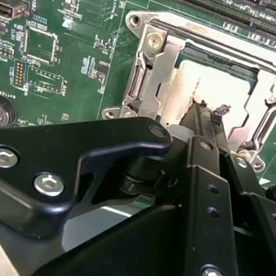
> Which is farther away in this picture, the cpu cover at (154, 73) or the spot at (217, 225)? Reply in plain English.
The cpu cover at (154, 73) is the more distant one.
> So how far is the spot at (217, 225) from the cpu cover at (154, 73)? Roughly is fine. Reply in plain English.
Looks like 0.11 meters.
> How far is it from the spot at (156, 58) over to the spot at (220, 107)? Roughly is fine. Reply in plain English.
Estimated: 0.04 meters.
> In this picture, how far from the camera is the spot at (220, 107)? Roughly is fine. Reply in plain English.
It's 0.17 meters away.
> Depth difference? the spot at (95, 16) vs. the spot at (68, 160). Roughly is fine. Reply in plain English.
About 0.08 meters.
